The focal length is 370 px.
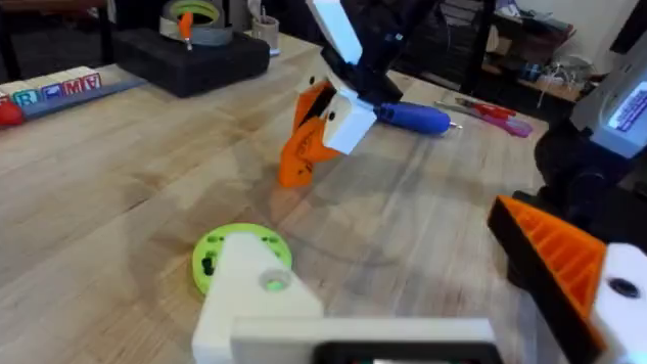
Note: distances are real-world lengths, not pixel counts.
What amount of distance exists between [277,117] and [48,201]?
1.122 feet

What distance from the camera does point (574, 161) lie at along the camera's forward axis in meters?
0.385

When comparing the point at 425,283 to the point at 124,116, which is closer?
the point at 425,283

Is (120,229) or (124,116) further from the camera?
(124,116)

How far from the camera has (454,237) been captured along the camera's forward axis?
448mm

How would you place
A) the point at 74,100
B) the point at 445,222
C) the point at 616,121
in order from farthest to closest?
the point at 74,100
the point at 445,222
the point at 616,121

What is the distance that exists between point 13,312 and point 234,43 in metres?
0.548

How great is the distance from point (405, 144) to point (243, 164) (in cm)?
27.9

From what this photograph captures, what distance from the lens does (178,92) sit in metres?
0.595

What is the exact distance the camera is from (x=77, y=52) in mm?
2712

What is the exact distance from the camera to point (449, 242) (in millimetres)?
439

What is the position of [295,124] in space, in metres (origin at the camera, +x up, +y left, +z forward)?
(0.070, 0.034, 0.453)

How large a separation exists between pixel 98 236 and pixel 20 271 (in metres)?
0.062

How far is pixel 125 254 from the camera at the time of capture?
13.26 inches

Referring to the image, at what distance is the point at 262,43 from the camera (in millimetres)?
722

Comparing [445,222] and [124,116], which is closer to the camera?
[445,222]

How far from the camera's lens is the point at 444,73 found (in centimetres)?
175.2

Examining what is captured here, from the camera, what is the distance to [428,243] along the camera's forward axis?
43.0 cm

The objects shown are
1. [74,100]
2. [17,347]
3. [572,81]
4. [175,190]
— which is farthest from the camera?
[572,81]

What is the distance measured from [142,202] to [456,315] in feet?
1.107

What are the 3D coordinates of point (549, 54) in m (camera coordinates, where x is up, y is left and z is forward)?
(0.642, -1.141, 1.895)

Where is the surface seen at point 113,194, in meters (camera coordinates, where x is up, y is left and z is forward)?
(-0.014, 0.224, 0.396)

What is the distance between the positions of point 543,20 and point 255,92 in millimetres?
1809
